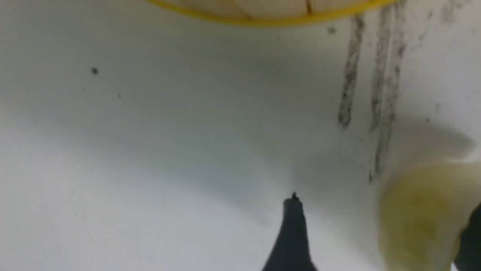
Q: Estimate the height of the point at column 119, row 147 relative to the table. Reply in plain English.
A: Its height is 0.000 m.
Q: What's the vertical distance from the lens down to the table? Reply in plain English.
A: It's 0.129 m up.
